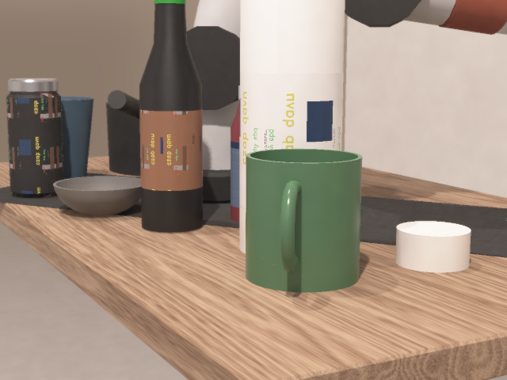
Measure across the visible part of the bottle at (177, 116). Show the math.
Physical span ~ 5.8 cm
Edge pixels: (139, 116), (201, 116)
Apparent span = 201 - 139 = 62 px
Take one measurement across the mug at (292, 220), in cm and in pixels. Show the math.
Physical span ~ 8.5 cm
Edge pixels: (245, 220), (360, 220)
Apparent span = 360 - 245 = 115 px
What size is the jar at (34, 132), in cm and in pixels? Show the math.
Physical span ~ 13.6 cm
Edge pixels: (33, 78), (36, 197)
Apparent span = sqrt((36 - 33)**2 + (197 - 78)**2) = 119 px
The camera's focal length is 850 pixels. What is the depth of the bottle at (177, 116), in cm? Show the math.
Distance = focal length * physical span / apparent span = 850 * 5.8 / 62 = 79.5 cm
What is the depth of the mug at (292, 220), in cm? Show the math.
Distance = focal length * physical span / apparent span = 850 * 8.5 / 115 = 62.8 cm
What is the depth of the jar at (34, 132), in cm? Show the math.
Distance = focal length * physical span / apparent span = 850 * 13.6 / 119 = 97.1 cm
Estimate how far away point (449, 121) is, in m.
1.338
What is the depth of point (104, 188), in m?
0.947
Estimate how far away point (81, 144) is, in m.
1.060
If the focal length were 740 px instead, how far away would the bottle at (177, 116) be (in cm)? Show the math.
Distance = focal length * physical span / apparent span = 740 * 5.8 / 62 = 69.2 cm
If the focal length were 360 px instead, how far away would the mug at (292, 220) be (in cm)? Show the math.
Distance = focal length * physical span / apparent span = 360 * 8.5 / 115 = 26.6 cm
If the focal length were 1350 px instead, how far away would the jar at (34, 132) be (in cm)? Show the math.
Distance = focal length * physical span / apparent span = 1350 * 13.6 / 119 = 154.3 cm
